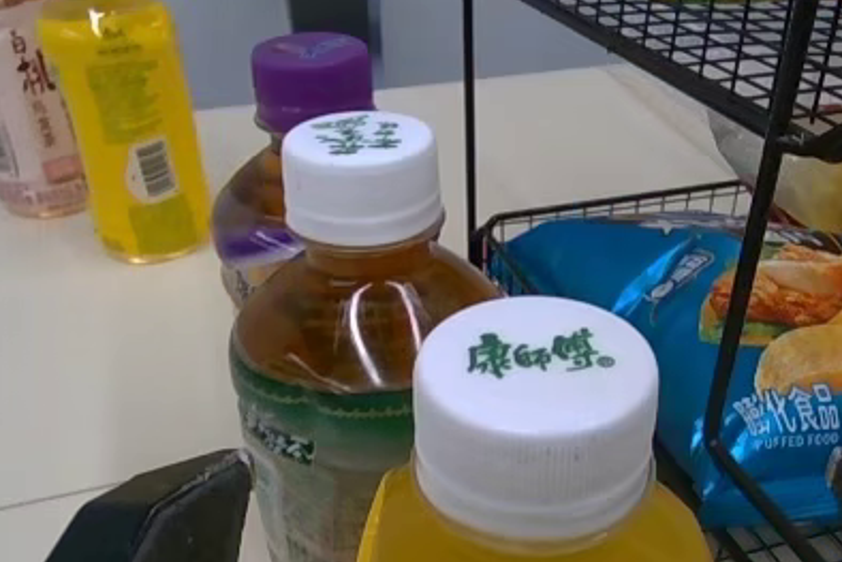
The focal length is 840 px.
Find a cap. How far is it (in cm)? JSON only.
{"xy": [535, 385], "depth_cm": 10.0}
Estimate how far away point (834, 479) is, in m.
0.10
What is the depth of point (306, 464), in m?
0.18
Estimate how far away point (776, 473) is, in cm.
21.3
